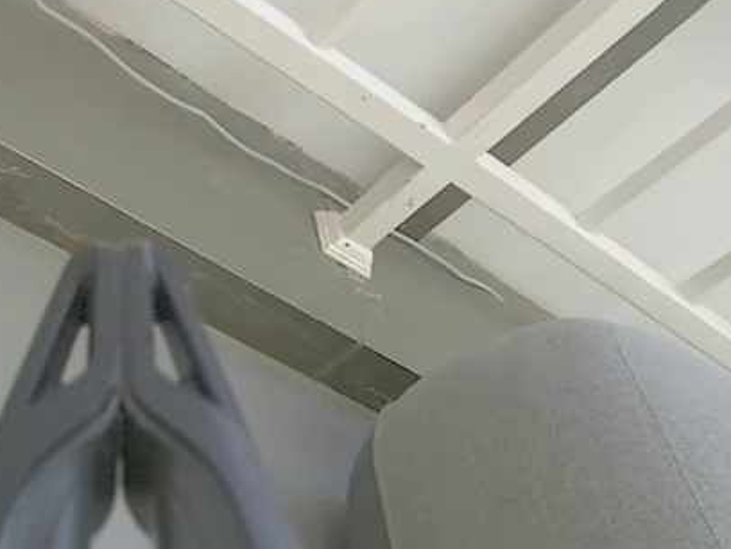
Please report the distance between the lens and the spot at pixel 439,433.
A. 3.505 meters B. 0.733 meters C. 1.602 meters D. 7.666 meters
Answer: B
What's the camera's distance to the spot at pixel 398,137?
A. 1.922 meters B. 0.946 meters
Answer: B
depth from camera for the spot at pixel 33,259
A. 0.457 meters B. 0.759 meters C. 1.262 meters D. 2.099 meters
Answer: B
